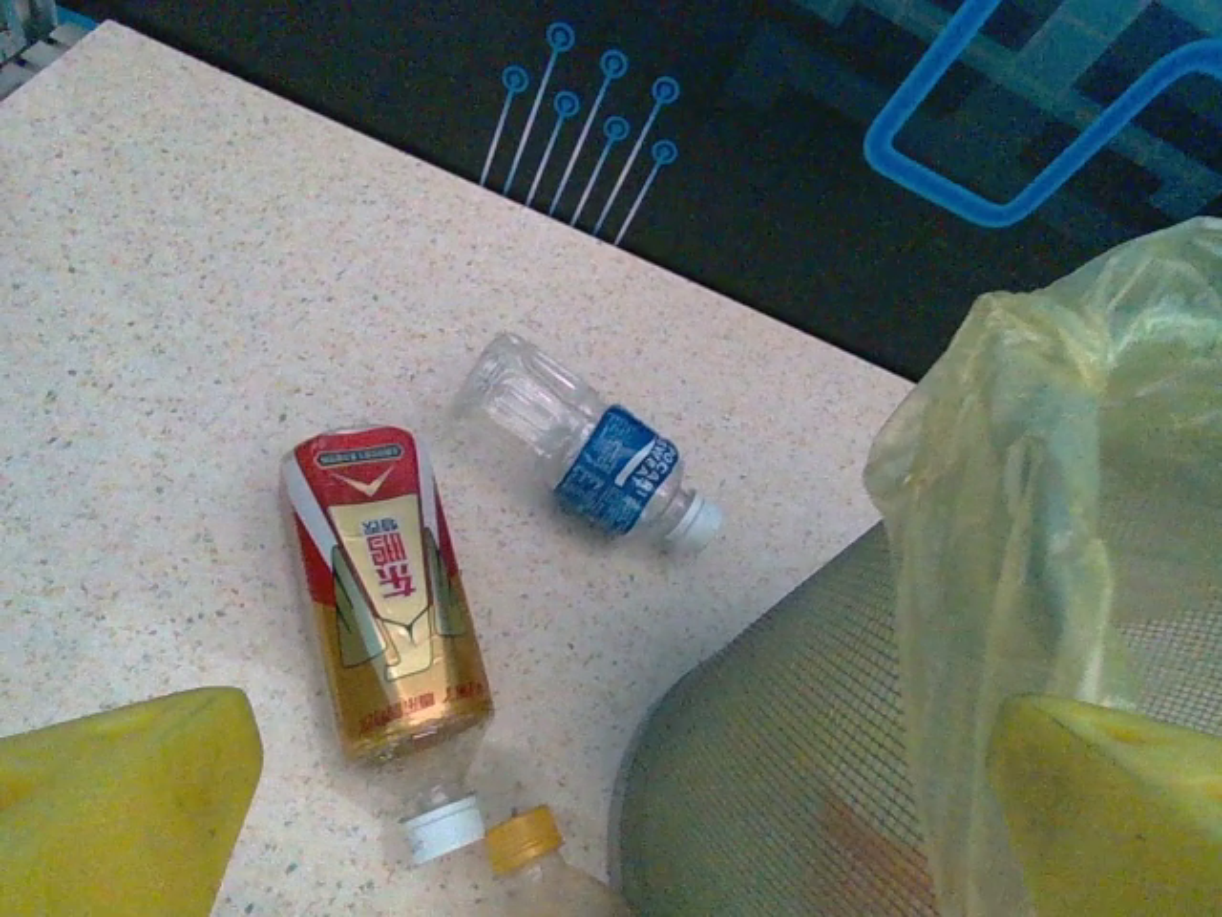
[request] Is the red-gold label at (x=384, y=583) more than 1 in wide, edge to edge?
[A] Yes
[B] No
[reply] A
[request] Determine the distance from the red-gold label at (x=384, y=583) to the yellow-capped bottle at (x=520, y=841).
[A] 8 in
[B] 5 in
[reply] B
[request] Distance of the yellow-capped bottle at (x=520, y=841) from the lens?
[A] 7 in
[B] 12 in
[reply] B
[request] The red-gold label at (x=384, y=583) length?
[A] 9 in
[B] 5 in
[reply] B
